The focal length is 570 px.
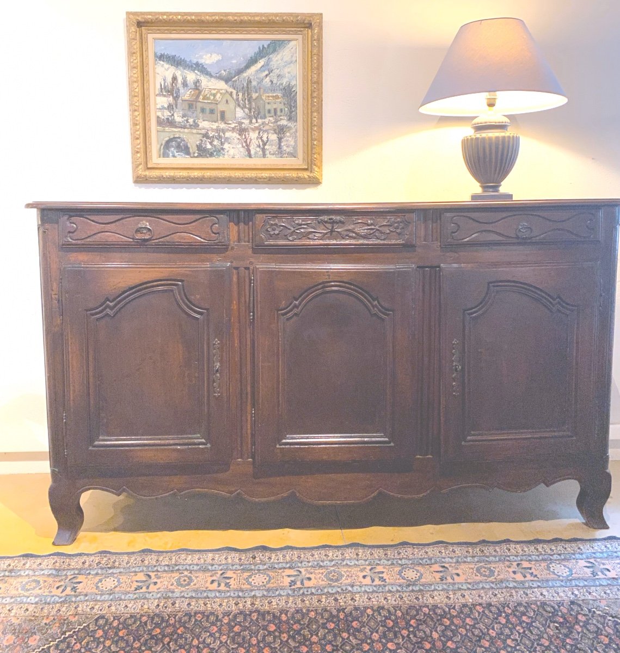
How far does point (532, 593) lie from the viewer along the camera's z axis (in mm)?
1401

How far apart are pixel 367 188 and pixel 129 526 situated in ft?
4.60

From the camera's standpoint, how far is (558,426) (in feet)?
5.49

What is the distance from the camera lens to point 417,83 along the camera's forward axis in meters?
2.07

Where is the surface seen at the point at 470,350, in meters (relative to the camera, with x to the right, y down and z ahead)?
(0.45, 0.07, 1.62)

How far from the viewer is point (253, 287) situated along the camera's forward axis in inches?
61.9

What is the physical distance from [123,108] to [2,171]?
1.60ft

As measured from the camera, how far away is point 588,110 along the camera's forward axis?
212 cm

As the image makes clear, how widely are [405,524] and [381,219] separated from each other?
937mm

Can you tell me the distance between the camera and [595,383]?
1663mm

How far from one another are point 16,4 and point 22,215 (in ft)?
2.33

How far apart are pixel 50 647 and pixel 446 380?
1147mm

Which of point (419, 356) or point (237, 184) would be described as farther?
point (237, 184)

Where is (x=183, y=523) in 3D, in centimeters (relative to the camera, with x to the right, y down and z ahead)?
(-40, 61, 179)

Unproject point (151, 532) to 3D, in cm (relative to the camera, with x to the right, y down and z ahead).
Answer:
(-48, 62, 173)

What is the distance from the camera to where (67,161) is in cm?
204

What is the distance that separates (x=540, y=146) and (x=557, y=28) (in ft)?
1.36

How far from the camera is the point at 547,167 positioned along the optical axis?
2139mm

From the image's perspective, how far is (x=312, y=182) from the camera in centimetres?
208

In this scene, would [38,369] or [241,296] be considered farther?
[38,369]

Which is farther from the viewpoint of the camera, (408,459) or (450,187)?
(450,187)
